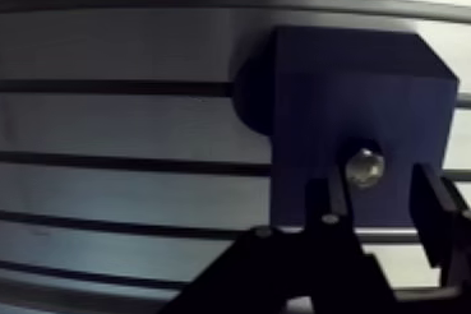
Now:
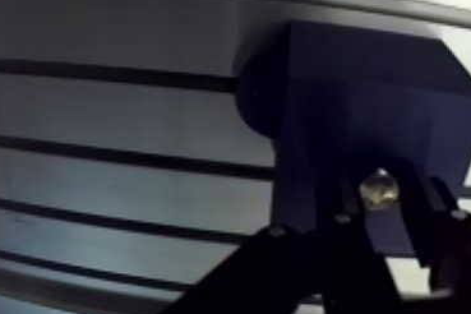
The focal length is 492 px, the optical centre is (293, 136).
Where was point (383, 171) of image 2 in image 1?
[367, 151]
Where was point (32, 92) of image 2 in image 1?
[43, 109]
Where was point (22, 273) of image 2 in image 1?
[41, 285]
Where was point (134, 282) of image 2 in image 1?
[148, 285]
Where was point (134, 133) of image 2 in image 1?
[140, 141]
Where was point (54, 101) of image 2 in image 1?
[64, 116]
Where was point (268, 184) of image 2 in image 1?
[266, 180]
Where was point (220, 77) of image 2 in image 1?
[217, 83]
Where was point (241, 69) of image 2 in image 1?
[236, 74]
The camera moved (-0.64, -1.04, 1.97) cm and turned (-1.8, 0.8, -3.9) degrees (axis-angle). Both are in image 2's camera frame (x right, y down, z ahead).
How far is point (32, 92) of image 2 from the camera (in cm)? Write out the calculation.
Match in image 1: (43, 109)
Lens distortion: too large to triangulate
Estimated depth ~ 24.4 cm
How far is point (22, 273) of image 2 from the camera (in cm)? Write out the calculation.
Match in image 1: (41, 285)
Lens distortion: too large to triangulate
Estimated depth ~ 31.5 cm
